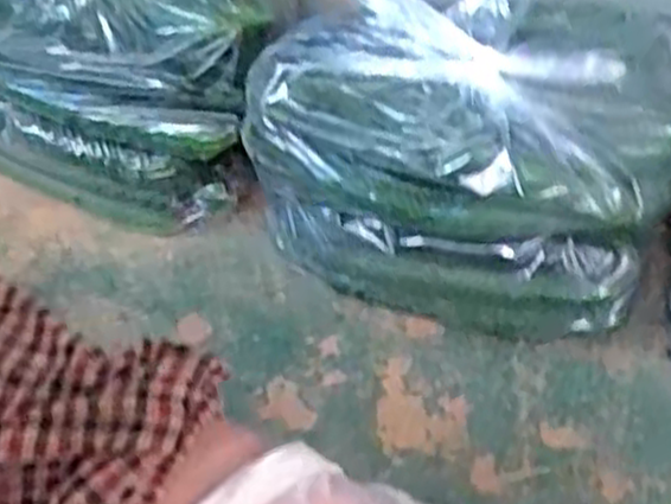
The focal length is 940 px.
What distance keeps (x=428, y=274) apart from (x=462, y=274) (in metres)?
0.034

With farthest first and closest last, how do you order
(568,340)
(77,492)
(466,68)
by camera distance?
1. (568,340)
2. (466,68)
3. (77,492)

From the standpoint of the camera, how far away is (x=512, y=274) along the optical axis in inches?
32.77

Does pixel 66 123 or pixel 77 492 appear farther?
pixel 66 123

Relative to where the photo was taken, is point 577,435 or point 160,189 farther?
point 160,189

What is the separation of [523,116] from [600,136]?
0.068 meters

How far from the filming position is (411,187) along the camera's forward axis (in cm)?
79.4

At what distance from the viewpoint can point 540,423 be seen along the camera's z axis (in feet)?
2.876

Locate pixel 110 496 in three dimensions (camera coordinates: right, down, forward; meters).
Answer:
(-0.059, 0.065, 0.248)

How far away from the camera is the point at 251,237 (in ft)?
3.359

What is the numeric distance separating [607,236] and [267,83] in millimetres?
337

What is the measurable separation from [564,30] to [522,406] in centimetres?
34.5

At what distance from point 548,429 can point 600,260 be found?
168mm

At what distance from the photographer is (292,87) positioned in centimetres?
86.6

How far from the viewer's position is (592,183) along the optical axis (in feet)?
2.339

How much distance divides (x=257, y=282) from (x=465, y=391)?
0.833 ft

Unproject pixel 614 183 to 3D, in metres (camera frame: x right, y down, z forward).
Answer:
(0.214, -0.052, 0.722)

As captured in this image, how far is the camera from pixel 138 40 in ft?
3.210

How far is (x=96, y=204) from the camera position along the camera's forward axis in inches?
41.16

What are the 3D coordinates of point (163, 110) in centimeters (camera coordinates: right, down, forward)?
(-17.4, -14.2, 96.9)

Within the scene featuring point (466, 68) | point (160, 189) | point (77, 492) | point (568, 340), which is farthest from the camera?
point (160, 189)

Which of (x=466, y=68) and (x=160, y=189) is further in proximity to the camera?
(x=160, y=189)

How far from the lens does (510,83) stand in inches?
32.80
